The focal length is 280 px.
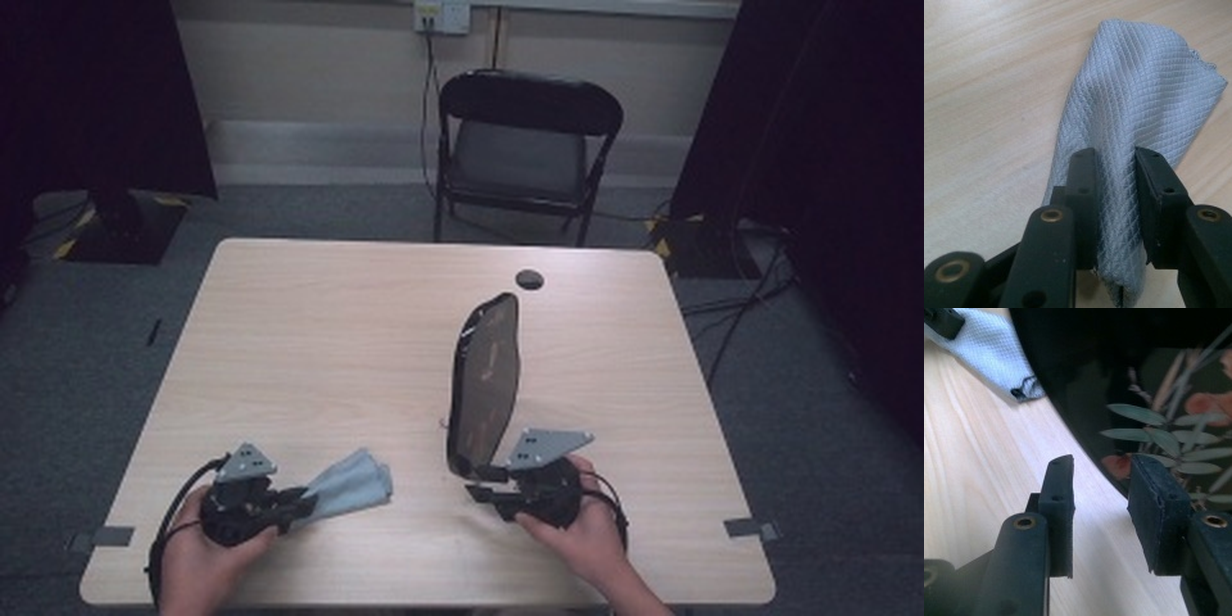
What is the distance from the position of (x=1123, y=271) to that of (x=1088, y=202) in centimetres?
2.6

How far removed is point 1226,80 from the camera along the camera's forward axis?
6.20 inches

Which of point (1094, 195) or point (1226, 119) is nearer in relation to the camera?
point (1094, 195)

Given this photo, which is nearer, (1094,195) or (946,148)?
(1094,195)

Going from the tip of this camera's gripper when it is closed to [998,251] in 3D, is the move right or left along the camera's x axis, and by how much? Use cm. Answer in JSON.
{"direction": "left", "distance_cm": 4.5}

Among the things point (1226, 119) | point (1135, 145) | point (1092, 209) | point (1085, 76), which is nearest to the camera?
point (1092, 209)

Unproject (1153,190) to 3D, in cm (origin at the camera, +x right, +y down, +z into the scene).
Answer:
(2.0, 1.0, 7.4)

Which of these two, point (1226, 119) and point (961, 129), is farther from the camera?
point (1226, 119)

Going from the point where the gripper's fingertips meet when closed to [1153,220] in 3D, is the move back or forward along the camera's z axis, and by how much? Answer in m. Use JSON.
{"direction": "back", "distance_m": 0.040}

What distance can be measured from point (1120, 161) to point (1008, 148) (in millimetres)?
60

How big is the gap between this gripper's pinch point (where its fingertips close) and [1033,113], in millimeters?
52

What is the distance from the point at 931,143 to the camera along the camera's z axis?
0.125m

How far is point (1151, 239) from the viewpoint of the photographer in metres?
0.074

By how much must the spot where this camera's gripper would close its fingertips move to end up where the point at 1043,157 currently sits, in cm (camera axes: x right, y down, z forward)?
(-3.0, -0.6, 1.8)

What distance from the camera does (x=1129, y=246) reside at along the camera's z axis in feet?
0.273

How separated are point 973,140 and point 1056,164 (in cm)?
4.1

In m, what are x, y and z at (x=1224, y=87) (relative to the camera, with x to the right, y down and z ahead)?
(0.086, -0.039, 0.159)

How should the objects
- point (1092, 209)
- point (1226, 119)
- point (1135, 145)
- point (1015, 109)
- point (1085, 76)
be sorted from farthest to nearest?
point (1226, 119) > point (1015, 109) > point (1085, 76) > point (1135, 145) > point (1092, 209)

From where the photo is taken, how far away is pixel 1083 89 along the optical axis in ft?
0.377

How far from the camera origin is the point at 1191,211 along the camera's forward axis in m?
0.067

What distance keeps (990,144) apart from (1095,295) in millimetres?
79

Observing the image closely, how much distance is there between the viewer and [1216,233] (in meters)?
0.059

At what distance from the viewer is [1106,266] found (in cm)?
8.2

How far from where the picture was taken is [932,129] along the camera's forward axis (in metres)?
0.128

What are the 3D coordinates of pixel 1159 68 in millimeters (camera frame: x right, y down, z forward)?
(33, -35, 113)

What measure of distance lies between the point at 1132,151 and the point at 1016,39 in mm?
105

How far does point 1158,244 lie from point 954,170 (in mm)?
91
